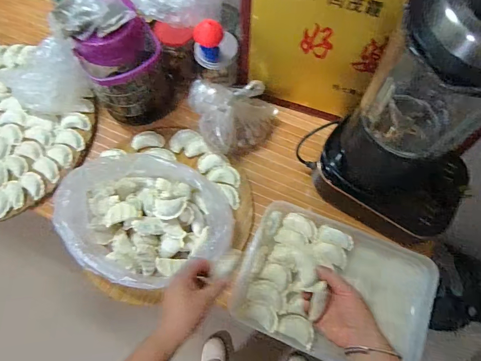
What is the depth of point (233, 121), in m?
0.621
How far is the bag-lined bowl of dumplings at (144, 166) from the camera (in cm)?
61.3
